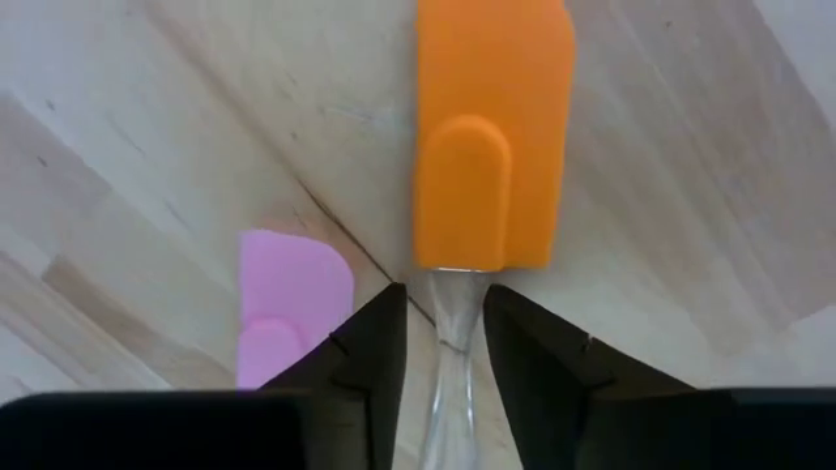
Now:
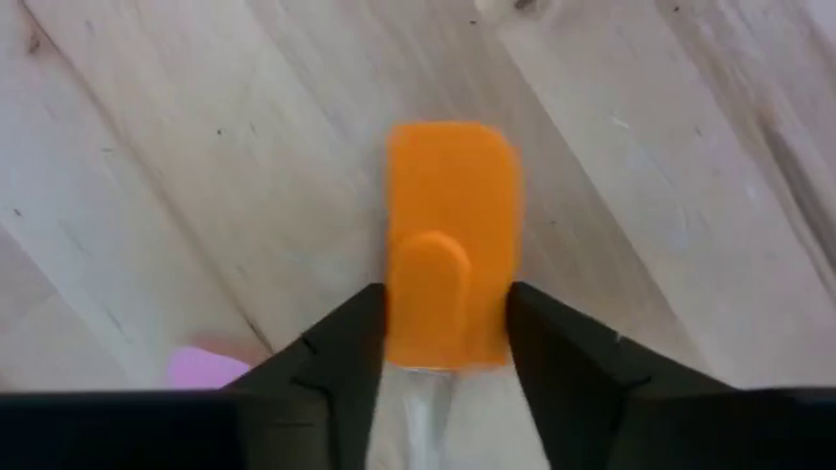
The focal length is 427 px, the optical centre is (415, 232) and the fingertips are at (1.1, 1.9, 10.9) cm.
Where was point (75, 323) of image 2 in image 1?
[140, 218]
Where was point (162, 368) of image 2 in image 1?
[232, 255]
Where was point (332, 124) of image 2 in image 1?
out of view
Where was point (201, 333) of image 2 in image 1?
[264, 213]
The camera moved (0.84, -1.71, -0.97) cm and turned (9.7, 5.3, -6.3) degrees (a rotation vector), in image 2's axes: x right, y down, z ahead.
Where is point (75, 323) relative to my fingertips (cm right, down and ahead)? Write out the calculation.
In image 1: (140, 218)
Lens distortion: small
Without the rotation = (140, 218) rotated by (-9.7, -5.3, 6.3) degrees = (79, 257)
Disparity in y = 257 - 323 = -66 px
Pixels from centre = 257 - 232 = 25 px
Depth = (focal length · move down - pixels from centre · move ahead) / disparity = (427 · (-1.71) - 25 · (-0.97)) / (-66) = (-730.17 - (-24.25)) / (-66) = -705.92 / (-66) = 10.7 cm
Right of the camera = (x - centre x) · depth / focal length = (75 - 415) · 10.7 / 427 = -8.5 cm
Down from the camera = (y - centre y) · depth / focal length = (323 - 232) · 10.7 / 427 = 2.3 cm
From the fingertips = (right, down, depth) - fingertips = (-8.5, 2.3, 10.7) - (1.1, 1.9, 10.9) = (-9.6, 0.4, -0.2) cm
Between the fingers? no
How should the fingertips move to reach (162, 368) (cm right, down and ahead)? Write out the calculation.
In image 1: (232, 255)
Lens distortion: small
Without the rotation = (232, 255) rotated by (-9.7, -5.3, 6.3) degrees = (173, 307)
Disparity in y = 307 - 368 = -61 px
Pixels from centre = 307 - 232 = 75 px
Depth = (focal length · move down - pixels from centre · move ahead) / disparity = (427 · (-1.71) - 75 · (-0.97)) / (-61) = (-730.17 - (-72.75)) / (-61) = -657.42 / (-61) = 10.8 cm
Right of the camera = (x - centre x) · depth / focal length = (162 - 415) · 10.8 / 427 = -6.4 cm
Down from the camera = (y - centre y) · depth / focal length = (368 - 232) · 10.8 / 427 = 3.4 cm
From the fingertips = (right, down, depth) - fingertips = (-6.4, 3.4, 10.8) - (1.1, 1.9, 10.9) = (-7.5, 1.5, -0.1) cm
Between the fingers? no
